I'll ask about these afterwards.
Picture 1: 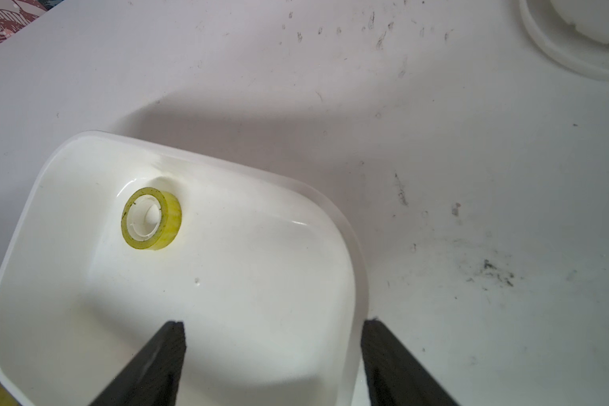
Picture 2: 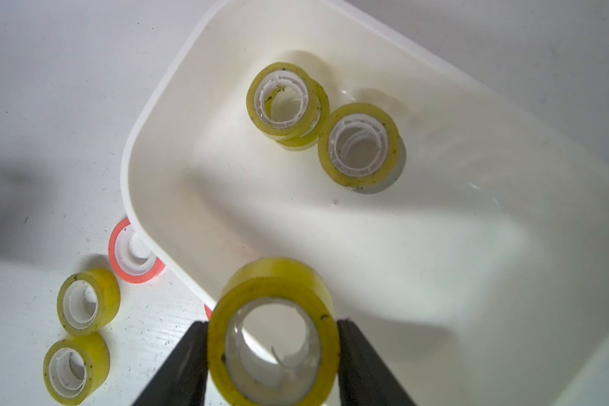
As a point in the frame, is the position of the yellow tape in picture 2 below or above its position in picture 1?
below
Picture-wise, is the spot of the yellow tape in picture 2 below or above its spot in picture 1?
below
